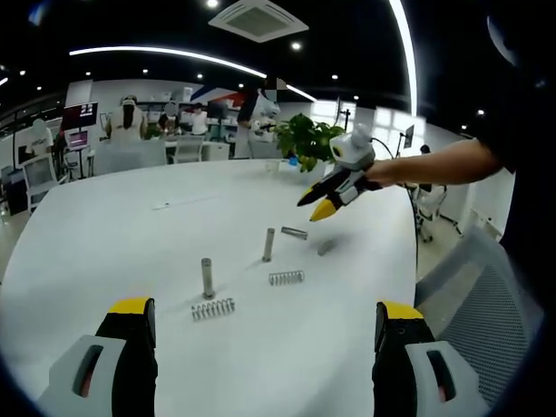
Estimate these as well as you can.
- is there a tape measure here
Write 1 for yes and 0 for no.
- 0
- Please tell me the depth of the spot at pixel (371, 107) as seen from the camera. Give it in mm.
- About 4340 millimetres.
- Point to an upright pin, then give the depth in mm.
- (208, 277), 201 millimetres
